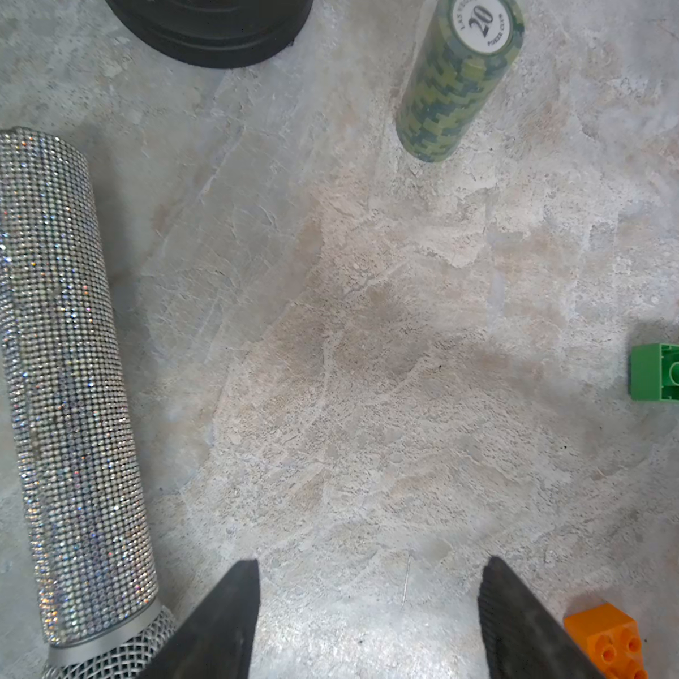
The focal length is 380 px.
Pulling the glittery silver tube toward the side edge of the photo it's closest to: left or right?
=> left
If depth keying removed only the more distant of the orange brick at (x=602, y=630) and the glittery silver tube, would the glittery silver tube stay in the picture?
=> yes
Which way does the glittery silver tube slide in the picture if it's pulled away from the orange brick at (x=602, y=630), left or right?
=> left
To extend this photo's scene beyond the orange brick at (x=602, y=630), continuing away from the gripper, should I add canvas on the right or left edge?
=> right
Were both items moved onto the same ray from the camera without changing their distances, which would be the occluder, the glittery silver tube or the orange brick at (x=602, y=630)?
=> the glittery silver tube
